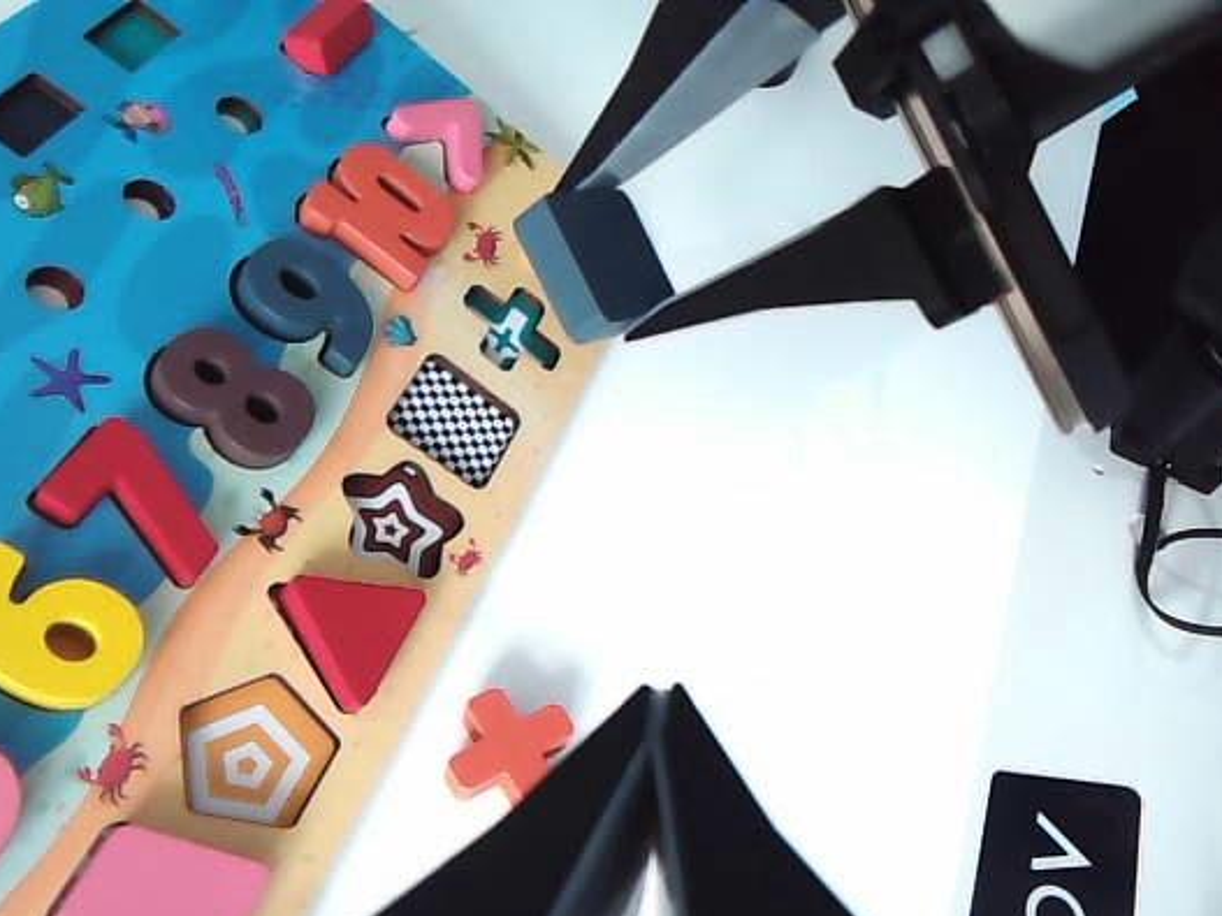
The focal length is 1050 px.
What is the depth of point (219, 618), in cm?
23.6
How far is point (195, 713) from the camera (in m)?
0.226
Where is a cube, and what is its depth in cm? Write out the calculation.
Location: (597, 260)
Endpoints: (562, 194), (627, 324)
Span in pixels = √((627 − 562)² + (324 − 194)²) = 145 px
Actual span ≈ 2.9 cm
Distance from the camera = focal length × actual span ÷ span in pixels = 1050 × 2.9 ÷ 145 = 21.0 cm
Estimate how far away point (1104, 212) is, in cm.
52.1
